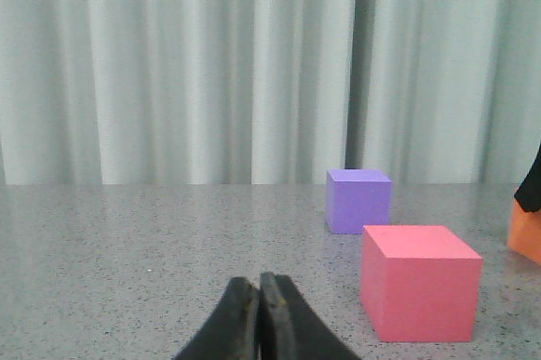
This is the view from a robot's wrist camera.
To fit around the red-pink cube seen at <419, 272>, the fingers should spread 0.082 m.
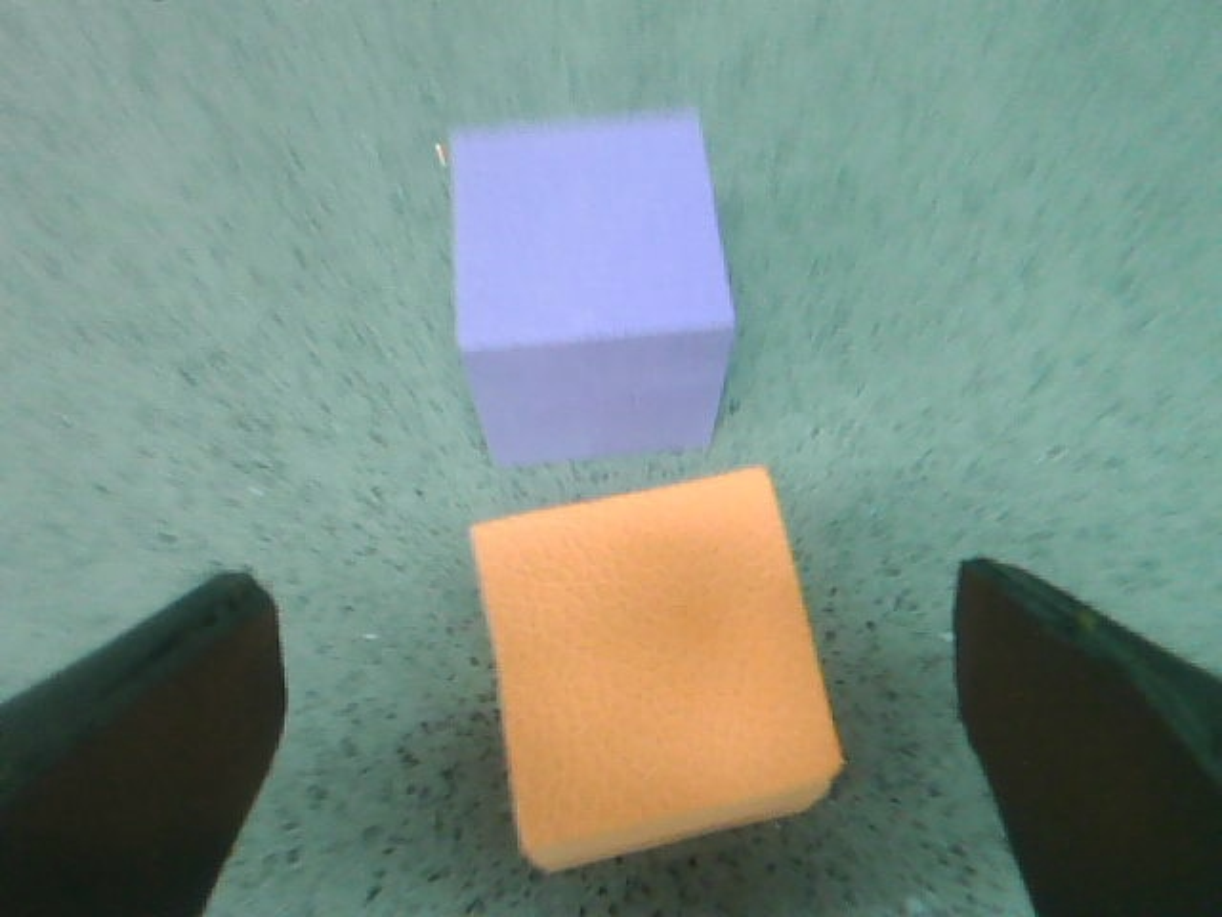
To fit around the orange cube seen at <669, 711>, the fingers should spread 0.056 m.
